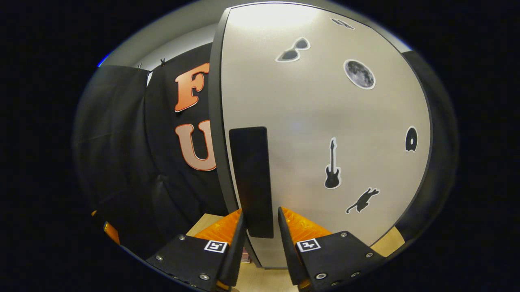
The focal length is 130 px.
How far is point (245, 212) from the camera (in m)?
0.122
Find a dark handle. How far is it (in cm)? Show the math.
Position in the image: (251, 179)
Edges: (236, 184), (270, 182)
Size in the image = √((270 - 236)² + (184 - 182)²) = 34 px
True size ≈ 3.1 cm
Depth = focal length × true size / size in the image = 130 × 3.1 / 34 = 11.9 cm
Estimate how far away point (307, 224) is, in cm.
9.2
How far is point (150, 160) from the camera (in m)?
0.494
